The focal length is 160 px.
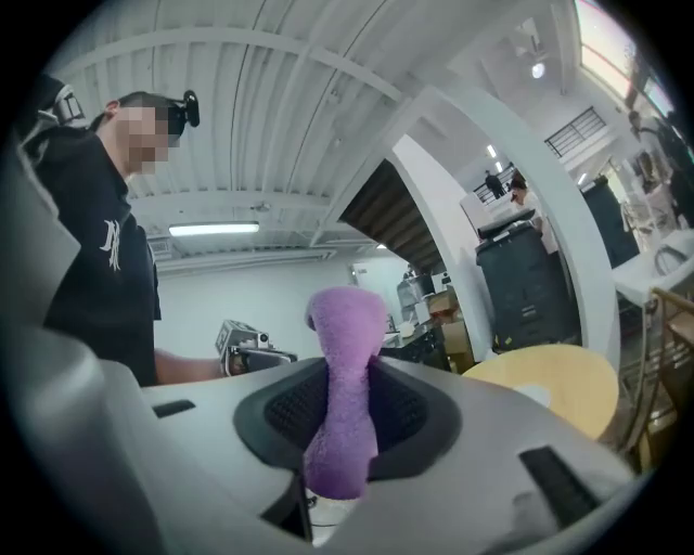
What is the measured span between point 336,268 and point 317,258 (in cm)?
51.8

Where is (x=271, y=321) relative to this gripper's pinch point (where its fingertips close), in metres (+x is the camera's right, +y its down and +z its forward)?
(-1.403, 0.789, 2.773)

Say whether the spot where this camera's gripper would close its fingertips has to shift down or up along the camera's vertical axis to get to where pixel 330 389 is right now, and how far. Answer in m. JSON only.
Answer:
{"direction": "down", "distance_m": 0.021}

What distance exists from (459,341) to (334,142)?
2.251 m

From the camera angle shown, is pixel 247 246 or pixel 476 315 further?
pixel 247 246

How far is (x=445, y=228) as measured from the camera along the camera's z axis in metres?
1.305

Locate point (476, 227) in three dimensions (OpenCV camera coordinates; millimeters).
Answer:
(1762, -674, 1835)

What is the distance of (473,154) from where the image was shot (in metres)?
3.484

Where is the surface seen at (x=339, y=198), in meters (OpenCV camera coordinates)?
(-0.088, -1.042, 2.071)

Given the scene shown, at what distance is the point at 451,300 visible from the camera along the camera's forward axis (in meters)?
1.661

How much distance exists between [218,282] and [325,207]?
246.9cm

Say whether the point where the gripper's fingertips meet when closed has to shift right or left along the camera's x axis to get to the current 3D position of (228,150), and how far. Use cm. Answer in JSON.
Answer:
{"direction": "left", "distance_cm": 114.5}

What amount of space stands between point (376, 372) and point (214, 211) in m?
2.674

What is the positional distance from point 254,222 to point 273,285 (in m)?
1.544

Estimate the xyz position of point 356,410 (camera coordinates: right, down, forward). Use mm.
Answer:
(6, 87, 90)

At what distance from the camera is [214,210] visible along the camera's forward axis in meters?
1.787

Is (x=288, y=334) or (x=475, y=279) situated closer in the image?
(x=475, y=279)

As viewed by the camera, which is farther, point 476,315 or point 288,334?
point 288,334

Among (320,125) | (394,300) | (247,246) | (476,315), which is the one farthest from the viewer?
(394,300)

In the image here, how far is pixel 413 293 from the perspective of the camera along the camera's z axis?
7.958 feet

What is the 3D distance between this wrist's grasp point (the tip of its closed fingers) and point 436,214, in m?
1.583

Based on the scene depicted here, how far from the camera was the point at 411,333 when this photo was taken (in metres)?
1.076

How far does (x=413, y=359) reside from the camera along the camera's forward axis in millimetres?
891

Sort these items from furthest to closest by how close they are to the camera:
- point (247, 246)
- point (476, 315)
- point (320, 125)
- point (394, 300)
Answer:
point (394, 300), point (247, 246), point (320, 125), point (476, 315)

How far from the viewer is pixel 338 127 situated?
1.316 meters

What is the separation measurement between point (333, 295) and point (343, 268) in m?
3.872

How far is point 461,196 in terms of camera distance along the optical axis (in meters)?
2.281
